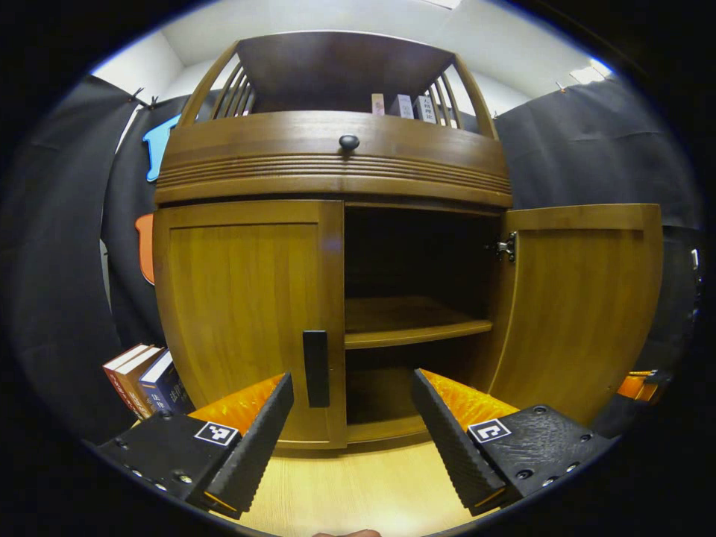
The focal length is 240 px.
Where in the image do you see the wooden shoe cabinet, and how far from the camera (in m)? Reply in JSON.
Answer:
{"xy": [330, 171], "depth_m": 0.270}

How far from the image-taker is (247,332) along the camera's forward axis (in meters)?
0.281

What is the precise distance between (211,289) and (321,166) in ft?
0.732

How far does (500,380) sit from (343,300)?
31.5cm

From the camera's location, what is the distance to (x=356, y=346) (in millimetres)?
307

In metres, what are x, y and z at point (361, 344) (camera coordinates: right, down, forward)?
(0.005, 0.117, 0.307)

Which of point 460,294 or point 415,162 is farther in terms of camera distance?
point 460,294

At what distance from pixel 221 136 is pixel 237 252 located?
18.6cm

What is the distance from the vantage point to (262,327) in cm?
28.4

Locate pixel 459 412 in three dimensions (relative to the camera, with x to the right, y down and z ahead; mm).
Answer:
(48, 77, 86)

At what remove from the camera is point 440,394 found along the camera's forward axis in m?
0.108

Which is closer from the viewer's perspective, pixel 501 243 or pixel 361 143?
pixel 361 143

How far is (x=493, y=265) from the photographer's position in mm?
353

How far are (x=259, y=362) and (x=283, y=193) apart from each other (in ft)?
0.841

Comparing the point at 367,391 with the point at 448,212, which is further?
the point at 367,391

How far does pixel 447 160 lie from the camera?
0.964ft

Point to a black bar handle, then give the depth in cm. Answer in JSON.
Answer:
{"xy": [315, 368], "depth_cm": 27.9}

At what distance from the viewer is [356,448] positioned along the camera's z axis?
0.375 meters

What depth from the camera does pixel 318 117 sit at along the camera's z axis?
0.260 metres
